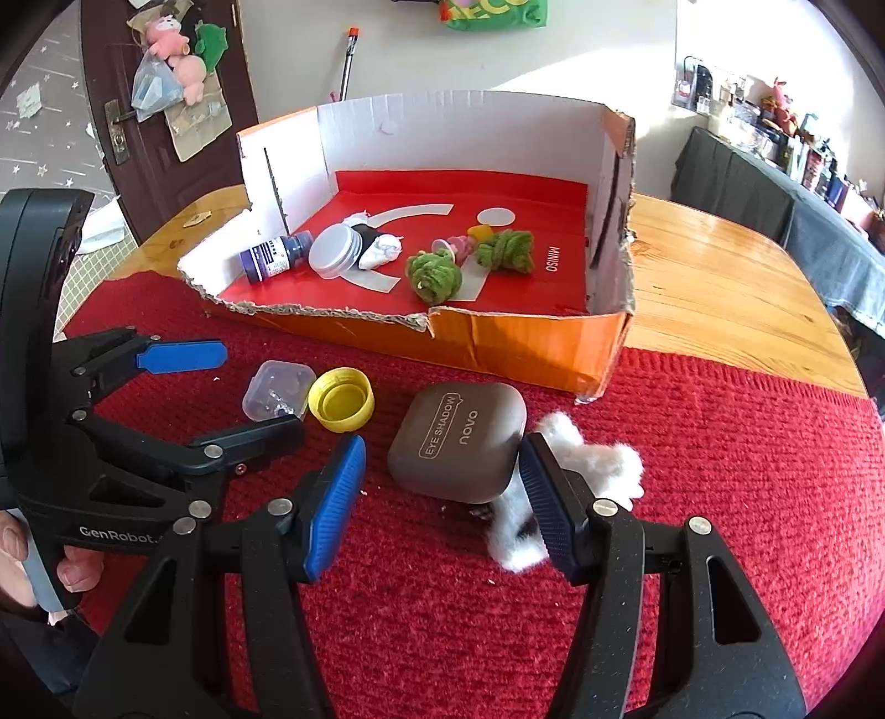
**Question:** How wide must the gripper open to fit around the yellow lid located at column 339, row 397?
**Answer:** approximately 3.1 centimeters

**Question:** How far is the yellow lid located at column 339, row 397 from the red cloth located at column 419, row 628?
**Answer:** approximately 11.0 centimeters

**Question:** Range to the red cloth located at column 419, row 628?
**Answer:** approximately 9.4 centimeters

